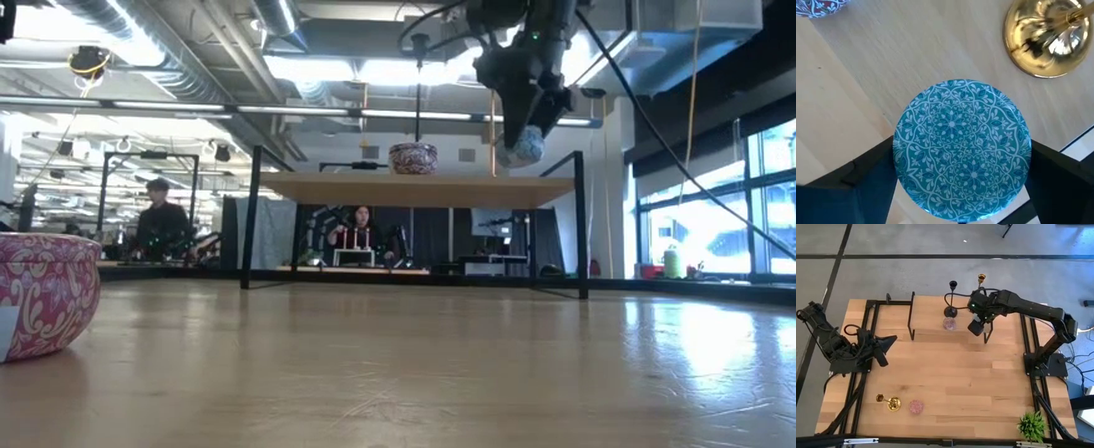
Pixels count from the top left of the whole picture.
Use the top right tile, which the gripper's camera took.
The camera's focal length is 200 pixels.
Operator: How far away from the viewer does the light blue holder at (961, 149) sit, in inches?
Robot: 3.3 inches.
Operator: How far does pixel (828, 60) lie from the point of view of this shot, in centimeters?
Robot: 27.6 centimeters.
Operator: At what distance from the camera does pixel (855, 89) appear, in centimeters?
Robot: 28.3 centimeters.
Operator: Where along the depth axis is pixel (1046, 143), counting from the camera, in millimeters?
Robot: 157 millimeters.
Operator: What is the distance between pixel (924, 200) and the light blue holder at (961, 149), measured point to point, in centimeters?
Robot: 2.6 centimeters.
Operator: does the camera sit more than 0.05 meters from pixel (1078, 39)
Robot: Yes.
